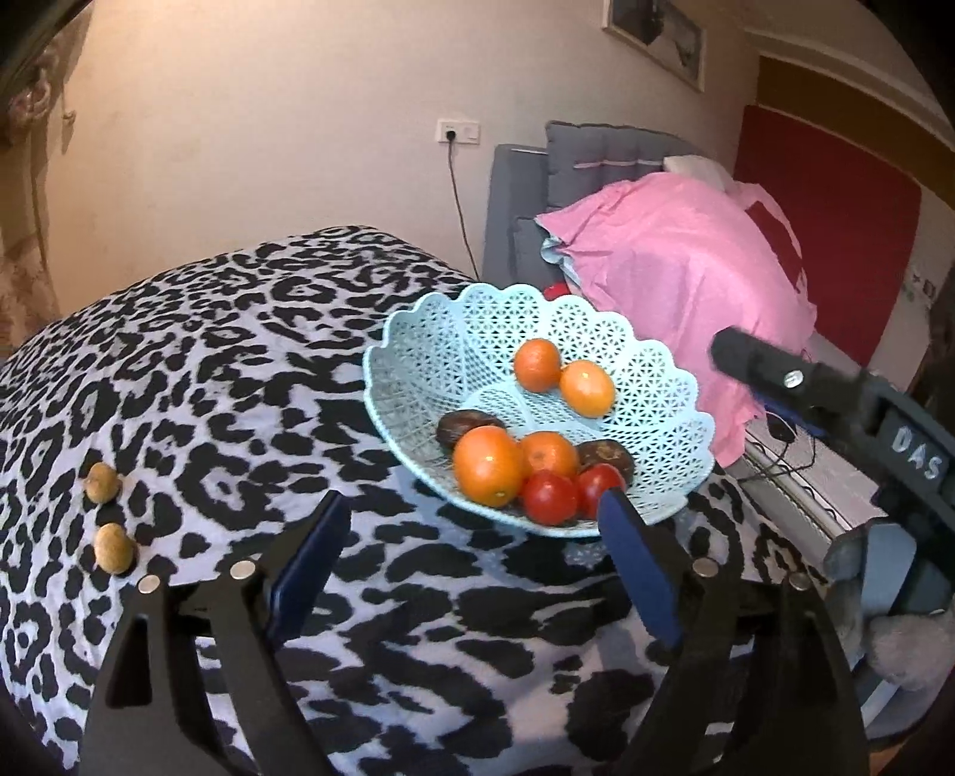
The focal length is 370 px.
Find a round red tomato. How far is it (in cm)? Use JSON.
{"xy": [548, 496], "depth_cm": 16.0}
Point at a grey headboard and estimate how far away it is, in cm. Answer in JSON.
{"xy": [585, 157], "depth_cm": 115.5}
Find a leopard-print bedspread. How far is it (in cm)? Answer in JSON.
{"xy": [462, 645], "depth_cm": 13.5}
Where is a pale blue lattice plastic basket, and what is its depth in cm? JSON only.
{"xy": [442, 357], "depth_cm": 26.8}
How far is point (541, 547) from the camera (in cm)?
18.2
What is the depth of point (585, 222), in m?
1.189
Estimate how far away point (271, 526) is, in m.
0.167
